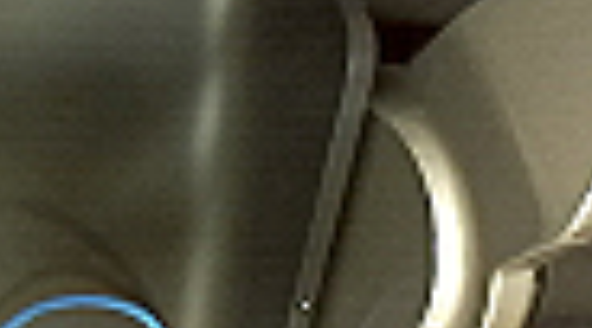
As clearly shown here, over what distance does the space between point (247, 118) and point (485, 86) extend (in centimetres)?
7.9

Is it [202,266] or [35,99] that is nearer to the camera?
[35,99]

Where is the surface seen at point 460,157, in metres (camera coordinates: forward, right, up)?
(0.187, 0.049, 0.002)

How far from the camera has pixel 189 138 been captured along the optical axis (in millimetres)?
211

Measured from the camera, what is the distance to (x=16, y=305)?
187mm

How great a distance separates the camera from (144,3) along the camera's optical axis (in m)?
0.193

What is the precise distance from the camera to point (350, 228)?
0.215 meters

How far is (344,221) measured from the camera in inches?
8.55

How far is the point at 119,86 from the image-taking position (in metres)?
0.193

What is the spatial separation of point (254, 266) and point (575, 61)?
0.407ft

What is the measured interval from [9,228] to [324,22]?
0.413 feet

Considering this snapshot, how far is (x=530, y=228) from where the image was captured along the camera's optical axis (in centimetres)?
17.0

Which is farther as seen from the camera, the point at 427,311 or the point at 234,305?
the point at 234,305

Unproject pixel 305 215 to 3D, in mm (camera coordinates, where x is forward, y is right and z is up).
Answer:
(209, 3, -19)

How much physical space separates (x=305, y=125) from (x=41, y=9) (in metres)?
0.095

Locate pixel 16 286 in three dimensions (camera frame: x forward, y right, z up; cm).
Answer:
(18.6, -9.7, -4.2)

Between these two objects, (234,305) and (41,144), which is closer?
(41,144)

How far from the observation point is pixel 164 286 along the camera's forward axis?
0.218m

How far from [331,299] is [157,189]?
0.079m

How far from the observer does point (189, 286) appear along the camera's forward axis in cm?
22.3
